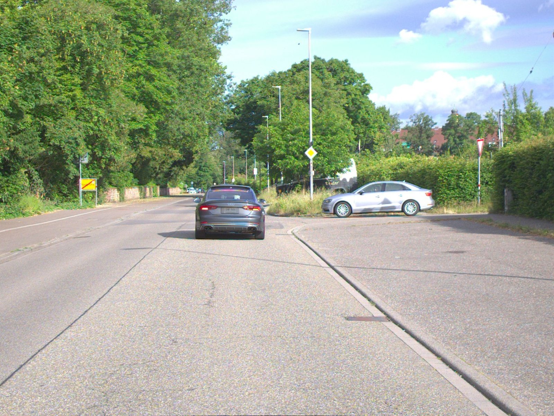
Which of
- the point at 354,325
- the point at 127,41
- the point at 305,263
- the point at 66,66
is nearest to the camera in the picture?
the point at 354,325

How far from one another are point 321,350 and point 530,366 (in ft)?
7.02

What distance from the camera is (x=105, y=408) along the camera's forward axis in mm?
8359

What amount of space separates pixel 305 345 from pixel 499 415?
3685 mm

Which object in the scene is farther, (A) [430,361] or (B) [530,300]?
(B) [530,300]

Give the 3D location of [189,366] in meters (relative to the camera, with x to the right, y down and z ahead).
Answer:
(-0.75, 1.36, 10.21)

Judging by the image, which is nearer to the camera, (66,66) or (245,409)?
(245,409)

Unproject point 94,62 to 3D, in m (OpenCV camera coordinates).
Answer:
(-11.20, -8.83, 72.40)

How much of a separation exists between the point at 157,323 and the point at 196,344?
195 centimetres

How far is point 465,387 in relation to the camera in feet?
30.9

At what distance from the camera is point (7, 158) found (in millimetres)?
43140

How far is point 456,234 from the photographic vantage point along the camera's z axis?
31.5 meters

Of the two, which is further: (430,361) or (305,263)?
(305,263)

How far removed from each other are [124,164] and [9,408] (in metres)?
68.7

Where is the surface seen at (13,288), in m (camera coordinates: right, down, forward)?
(-4.16, 1.27, 18.67)

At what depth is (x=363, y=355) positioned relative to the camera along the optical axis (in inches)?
437

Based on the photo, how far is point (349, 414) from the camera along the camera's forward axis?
8166 mm

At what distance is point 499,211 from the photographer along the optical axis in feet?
132

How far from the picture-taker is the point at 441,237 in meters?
30.1

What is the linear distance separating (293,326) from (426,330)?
1480mm

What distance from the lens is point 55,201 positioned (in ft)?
214

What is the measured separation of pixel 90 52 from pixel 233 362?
62.1 m

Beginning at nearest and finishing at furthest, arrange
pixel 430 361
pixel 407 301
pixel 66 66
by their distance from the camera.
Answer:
1. pixel 430 361
2. pixel 407 301
3. pixel 66 66
